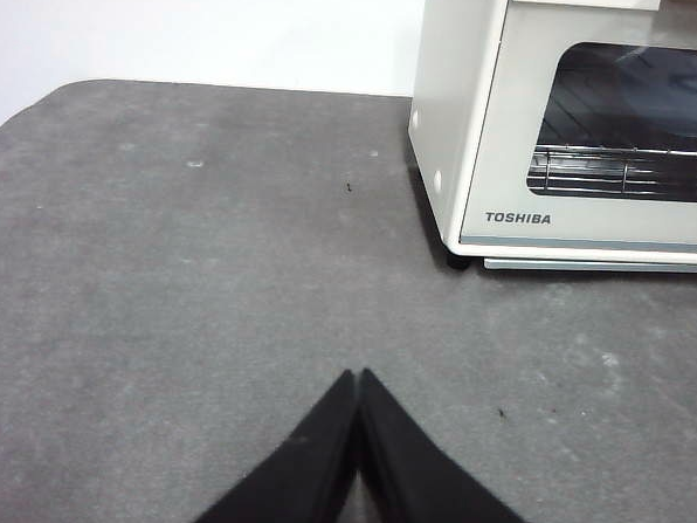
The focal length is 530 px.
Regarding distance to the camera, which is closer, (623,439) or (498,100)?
(623,439)

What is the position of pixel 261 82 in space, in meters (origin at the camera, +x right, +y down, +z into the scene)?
(-0.112, -0.230, 0.684)

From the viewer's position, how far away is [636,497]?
236mm

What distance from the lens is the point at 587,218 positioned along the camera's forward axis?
0.332 m

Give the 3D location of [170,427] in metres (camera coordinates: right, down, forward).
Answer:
(-0.084, 0.078, 0.254)

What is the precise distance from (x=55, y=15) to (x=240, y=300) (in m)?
0.512

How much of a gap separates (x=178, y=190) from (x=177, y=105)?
21.6 centimetres

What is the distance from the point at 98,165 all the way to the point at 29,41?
294mm

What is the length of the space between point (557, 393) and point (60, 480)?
0.790 feet

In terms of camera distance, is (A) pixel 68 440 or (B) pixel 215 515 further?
(A) pixel 68 440

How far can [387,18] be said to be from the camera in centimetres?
64.7

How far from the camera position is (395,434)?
0.289 feet

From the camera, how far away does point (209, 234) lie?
1.292 ft

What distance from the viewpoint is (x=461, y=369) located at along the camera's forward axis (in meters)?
0.295

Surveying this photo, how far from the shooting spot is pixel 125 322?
311 mm

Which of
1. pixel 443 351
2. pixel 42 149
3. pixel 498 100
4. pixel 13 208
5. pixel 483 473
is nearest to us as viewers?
pixel 483 473

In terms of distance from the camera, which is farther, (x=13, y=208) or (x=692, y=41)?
(x=13, y=208)

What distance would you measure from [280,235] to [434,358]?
0.158 meters

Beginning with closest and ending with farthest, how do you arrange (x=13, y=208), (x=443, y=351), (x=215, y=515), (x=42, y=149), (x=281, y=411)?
(x=215, y=515) < (x=281, y=411) < (x=443, y=351) < (x=13, y=208) < (x=42, y=149)

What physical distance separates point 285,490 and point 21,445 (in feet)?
0.725

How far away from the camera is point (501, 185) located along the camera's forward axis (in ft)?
1.038

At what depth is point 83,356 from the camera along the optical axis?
0.944ft

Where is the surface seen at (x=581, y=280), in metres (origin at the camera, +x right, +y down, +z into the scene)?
(0.165, 0.013, 0.373)
